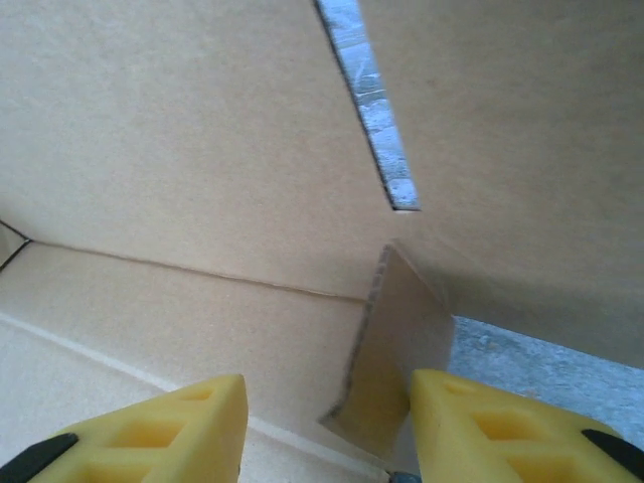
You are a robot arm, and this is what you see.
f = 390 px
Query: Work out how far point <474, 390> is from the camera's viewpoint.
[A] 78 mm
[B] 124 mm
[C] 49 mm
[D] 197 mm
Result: [A]
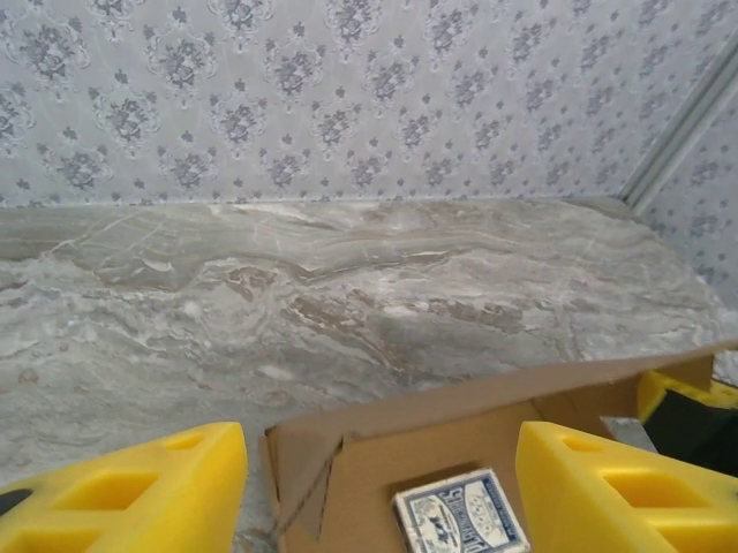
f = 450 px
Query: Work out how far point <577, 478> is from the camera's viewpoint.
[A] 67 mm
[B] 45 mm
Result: [A]
